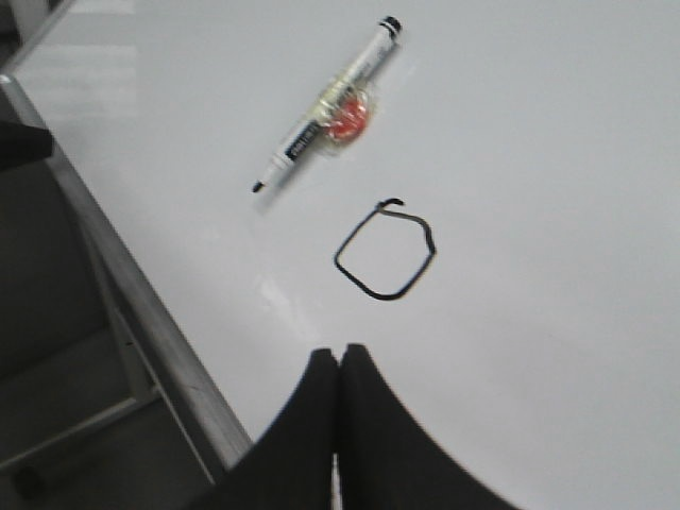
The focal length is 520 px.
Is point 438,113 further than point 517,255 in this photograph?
Yes

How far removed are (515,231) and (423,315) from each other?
0.065 meters

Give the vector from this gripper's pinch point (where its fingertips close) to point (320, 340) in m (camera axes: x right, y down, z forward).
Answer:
(-0.014, 0.023, 0.180)

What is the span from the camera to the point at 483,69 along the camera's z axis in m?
0.312

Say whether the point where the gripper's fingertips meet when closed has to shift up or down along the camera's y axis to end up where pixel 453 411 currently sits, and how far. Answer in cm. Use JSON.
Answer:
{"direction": "down", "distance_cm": 4.9}

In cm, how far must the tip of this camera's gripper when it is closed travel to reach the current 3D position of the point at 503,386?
15.3

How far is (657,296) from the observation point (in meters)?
0.231

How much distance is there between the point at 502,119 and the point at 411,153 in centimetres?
5.5

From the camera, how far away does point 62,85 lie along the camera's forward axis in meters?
0.537

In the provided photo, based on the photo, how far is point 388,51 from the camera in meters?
0.353

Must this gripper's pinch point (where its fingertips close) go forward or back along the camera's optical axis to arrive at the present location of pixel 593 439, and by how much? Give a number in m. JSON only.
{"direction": "forward", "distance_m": 0.106}

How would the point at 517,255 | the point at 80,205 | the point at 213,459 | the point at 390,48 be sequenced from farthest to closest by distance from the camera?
the point at 80,205 > the point at 390,48 > the point at 213,459 > the point at 517,255

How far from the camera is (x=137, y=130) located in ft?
1.469

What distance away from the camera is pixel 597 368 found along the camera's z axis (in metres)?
0.232

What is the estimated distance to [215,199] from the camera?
37.6cm

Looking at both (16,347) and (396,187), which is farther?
(16,347)

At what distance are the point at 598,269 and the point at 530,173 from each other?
2.42 inches

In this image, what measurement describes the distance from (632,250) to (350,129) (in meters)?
0.176

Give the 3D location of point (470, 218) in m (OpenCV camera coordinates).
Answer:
(0.069, -0.014, 0.283)

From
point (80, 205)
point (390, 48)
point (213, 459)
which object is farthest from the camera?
point (80, 205)

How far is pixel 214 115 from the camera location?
411mm

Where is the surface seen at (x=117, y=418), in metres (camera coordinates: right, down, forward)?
(-0.521, 0.400, 1.206)

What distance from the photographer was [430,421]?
0.837 ft

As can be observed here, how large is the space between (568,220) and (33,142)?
1.246ft

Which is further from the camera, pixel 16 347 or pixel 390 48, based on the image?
pixel 16 347

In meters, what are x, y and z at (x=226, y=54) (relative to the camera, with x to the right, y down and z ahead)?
(-0.096, -0.156, 0.430)

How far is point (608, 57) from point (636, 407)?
179mm
